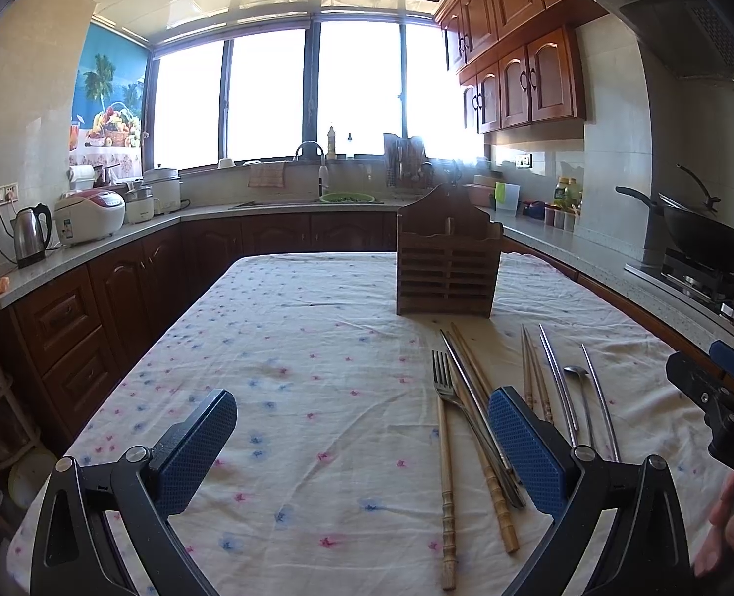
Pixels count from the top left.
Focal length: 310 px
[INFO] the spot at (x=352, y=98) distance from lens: 185.4 cm
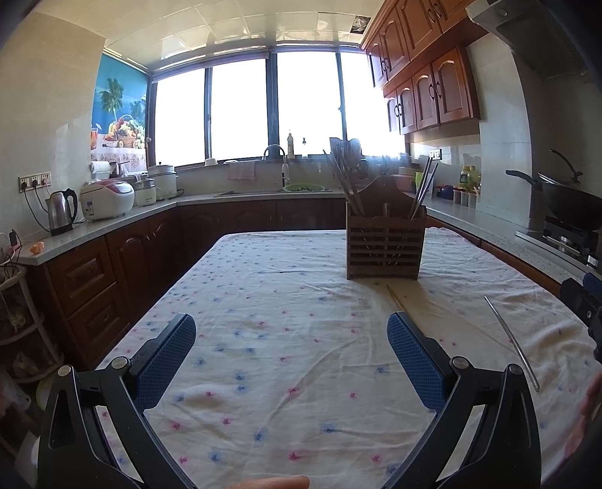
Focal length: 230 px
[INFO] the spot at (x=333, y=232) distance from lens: 72.6 cm
